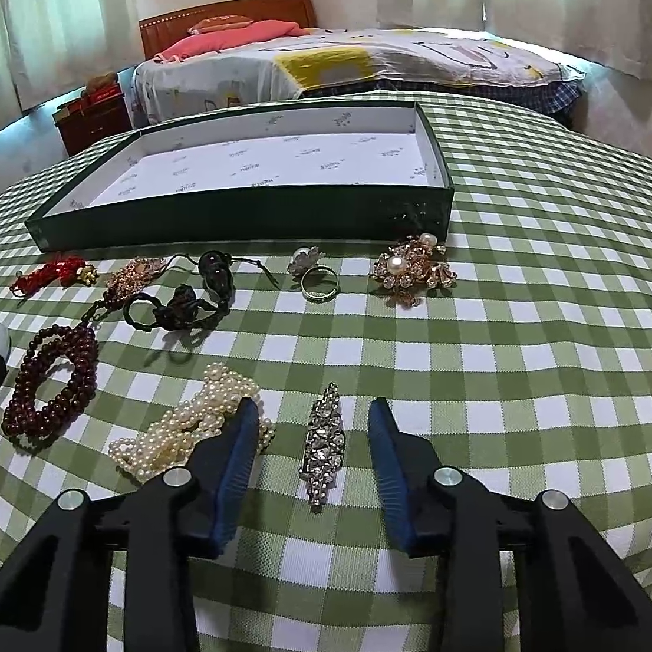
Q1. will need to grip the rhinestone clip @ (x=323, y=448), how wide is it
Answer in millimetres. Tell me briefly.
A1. The breadth of the rhinestone clip @ (x=323, y=448) is about 14 mm.

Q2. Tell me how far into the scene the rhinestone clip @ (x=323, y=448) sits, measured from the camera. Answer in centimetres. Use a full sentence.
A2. Relative to the camera, the rhinestone clip @ (x=323, y=448) sits at a depth of 12.0 cm.

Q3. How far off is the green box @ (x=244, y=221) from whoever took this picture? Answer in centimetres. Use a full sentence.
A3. The green box @ (x=244, y=221) lies at roughly 20.8 cm from the camera.

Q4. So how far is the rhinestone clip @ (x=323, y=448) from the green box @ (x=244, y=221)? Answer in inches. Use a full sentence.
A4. The direct distance between the rhinestone clip @ (x=323, y=448) and the green box @ (x=244, y=221) works out to 5.6 in.

